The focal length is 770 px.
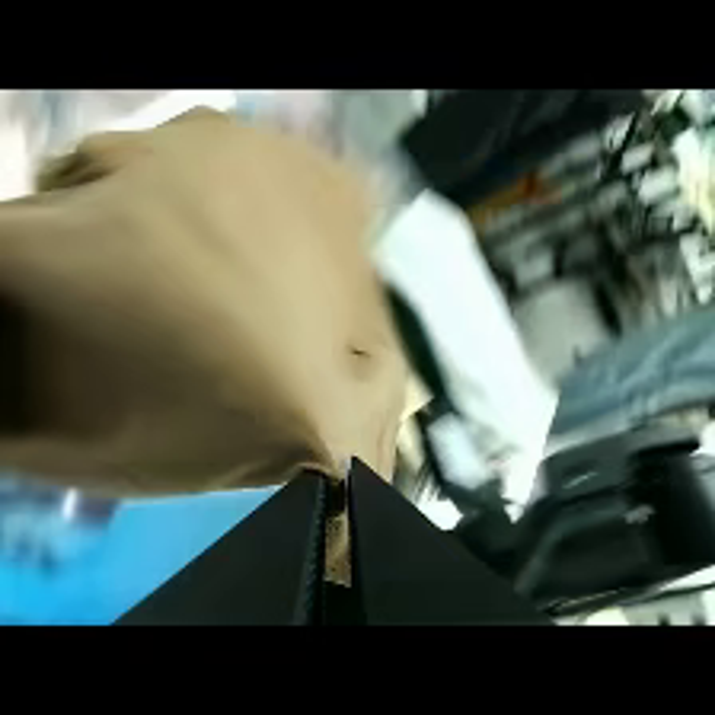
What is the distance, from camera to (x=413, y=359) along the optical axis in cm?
86.1

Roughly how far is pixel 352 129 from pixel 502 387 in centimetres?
36.4

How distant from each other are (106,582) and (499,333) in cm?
53.1

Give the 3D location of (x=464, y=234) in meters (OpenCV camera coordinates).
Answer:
(0.150, -0.156, 0.885)

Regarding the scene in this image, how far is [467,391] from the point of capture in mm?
863

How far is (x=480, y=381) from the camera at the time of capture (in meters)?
0.86

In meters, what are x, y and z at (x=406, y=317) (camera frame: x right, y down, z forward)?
(0.078, -0.056, 0.819)

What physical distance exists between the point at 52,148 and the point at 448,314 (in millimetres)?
426

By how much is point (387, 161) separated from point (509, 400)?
347 mm

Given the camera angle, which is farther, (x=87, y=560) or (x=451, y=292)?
(x=451, y=292)

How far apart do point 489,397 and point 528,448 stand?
2.93 inches

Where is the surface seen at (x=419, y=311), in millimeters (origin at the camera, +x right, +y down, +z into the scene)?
(89, -61, 800)

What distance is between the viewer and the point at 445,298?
82.5cm

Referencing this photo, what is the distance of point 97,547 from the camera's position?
541mm

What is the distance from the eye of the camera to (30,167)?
58.2 centimetres

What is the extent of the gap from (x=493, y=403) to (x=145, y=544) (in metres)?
0.45

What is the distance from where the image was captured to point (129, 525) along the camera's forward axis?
1.851 feet

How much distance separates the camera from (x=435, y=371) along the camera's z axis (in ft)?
2.80

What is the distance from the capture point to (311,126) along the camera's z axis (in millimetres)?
879
